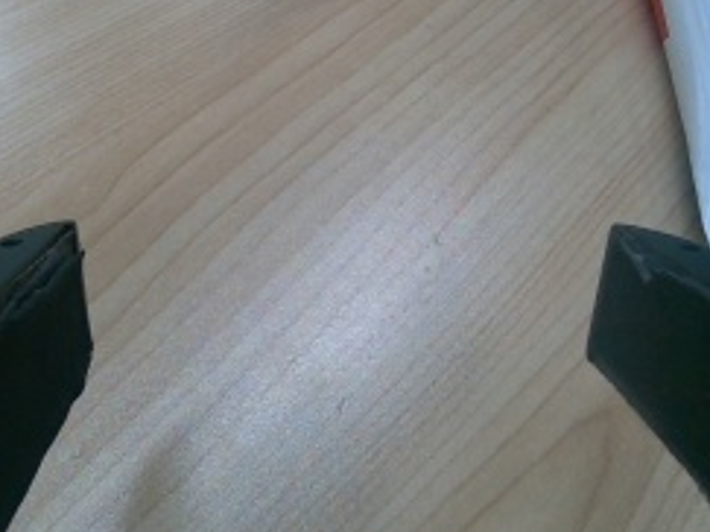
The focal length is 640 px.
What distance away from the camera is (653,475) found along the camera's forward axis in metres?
0.14

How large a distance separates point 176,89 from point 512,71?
0.10 metres

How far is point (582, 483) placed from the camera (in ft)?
0.44

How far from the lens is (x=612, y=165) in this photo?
0.18 meters

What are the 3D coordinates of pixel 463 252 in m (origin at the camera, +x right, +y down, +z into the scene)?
(0.027, -0.003, 0.162)

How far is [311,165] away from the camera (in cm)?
17.3

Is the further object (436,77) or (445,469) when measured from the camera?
(436,77)

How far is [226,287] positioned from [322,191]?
38mm

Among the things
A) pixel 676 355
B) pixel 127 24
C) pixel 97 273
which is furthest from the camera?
pixel 127 24

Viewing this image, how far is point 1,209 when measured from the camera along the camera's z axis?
0.15 metres

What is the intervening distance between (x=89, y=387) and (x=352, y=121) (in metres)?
0.10

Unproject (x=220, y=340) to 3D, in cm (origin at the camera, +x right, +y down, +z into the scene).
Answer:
(-3.1, 1.7, 14.2)

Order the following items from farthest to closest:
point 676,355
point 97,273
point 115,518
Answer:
point 97,273 → point 115,518 → point 676,355

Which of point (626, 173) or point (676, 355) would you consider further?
point (626, 173)

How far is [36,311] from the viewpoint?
0.260 ft

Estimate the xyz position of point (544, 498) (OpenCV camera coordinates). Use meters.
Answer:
(0.038, 0.047, 0.131)

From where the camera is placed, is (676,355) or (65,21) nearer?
(676,355)

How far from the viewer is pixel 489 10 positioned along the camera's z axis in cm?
21.5

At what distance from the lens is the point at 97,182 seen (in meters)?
0.16

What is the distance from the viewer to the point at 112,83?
0.600 ft

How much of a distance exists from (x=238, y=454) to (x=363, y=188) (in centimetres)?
7.6
